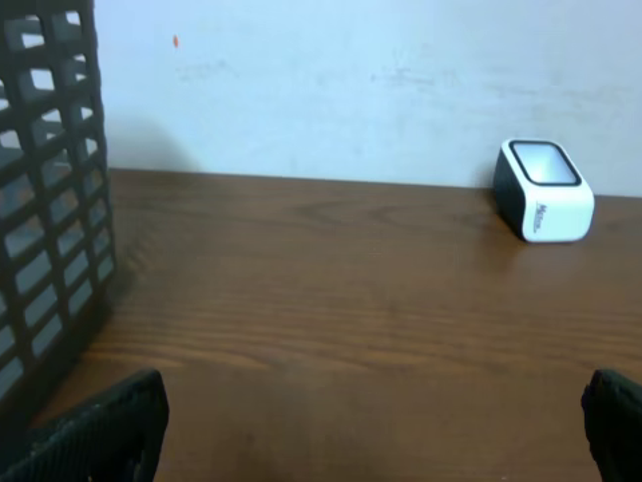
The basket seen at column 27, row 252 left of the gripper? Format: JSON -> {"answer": true}
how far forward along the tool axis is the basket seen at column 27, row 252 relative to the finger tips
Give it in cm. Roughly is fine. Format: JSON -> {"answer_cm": 13}
